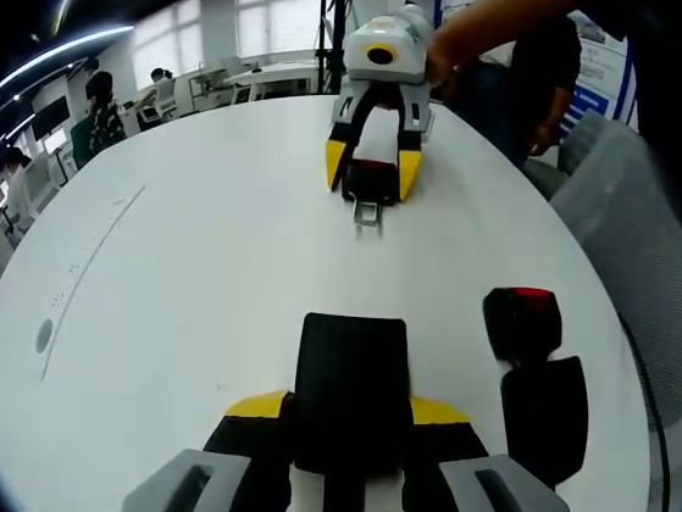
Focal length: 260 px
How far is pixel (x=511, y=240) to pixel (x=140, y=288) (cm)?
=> about 34.1 cm
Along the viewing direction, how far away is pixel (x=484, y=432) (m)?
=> about 0.104 m
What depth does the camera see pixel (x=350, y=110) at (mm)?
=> about 230 mm
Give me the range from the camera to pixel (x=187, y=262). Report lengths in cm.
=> about 19.1 cm
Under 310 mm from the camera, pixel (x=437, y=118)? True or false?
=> false
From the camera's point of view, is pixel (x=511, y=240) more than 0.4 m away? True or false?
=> false
